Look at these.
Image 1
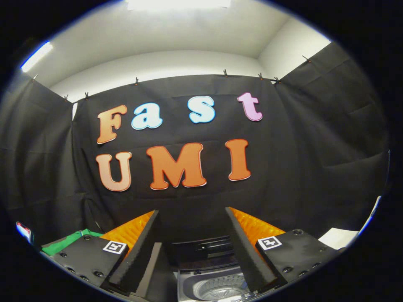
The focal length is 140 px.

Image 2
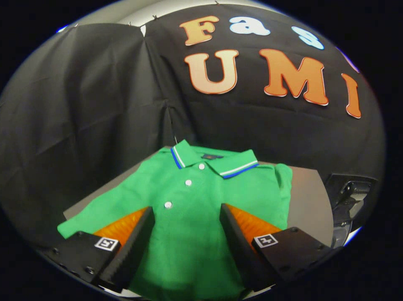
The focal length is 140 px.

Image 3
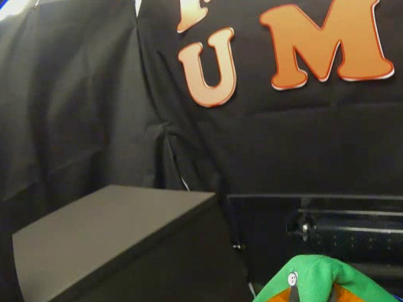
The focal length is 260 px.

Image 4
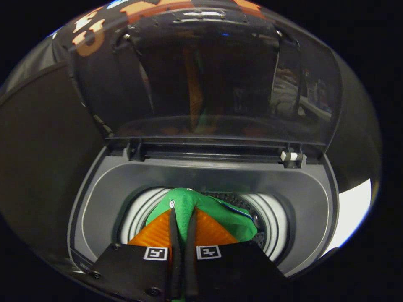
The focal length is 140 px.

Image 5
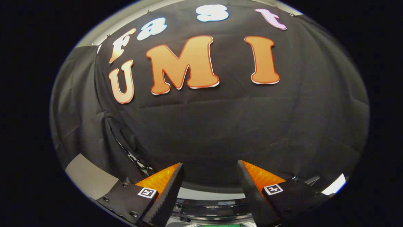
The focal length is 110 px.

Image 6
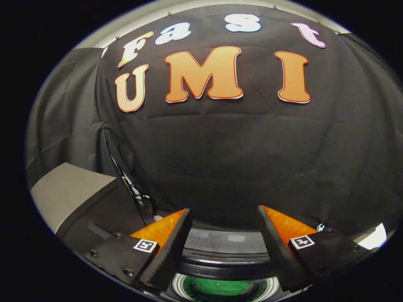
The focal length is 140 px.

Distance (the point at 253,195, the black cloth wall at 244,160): 26.0 cm
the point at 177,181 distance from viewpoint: 86.2 cm
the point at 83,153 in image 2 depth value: 50.4 cm
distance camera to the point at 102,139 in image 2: 60.6 cm
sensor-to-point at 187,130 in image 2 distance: 101.0 cm
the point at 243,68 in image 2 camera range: 61.9 cm
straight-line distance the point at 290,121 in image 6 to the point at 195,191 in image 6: 71.4 cm
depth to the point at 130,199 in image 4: 20.4 cm
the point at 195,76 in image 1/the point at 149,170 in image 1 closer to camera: the point at 149,170 in image 1
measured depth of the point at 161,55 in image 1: 128.6 cm
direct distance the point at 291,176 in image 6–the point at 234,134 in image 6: 39.5 cm
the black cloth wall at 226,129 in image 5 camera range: 59.4 cm
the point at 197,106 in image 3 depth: 113.3 cm
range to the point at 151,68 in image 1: 120.9 cm
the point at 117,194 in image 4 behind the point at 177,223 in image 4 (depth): 7.3 cm
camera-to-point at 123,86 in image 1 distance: 107.6 cm
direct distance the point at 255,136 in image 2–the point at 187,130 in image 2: 49.3 cm
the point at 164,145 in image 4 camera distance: 19.3 cm
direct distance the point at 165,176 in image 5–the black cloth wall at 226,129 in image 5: 52.5 cm
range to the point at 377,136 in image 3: 60.5 cm
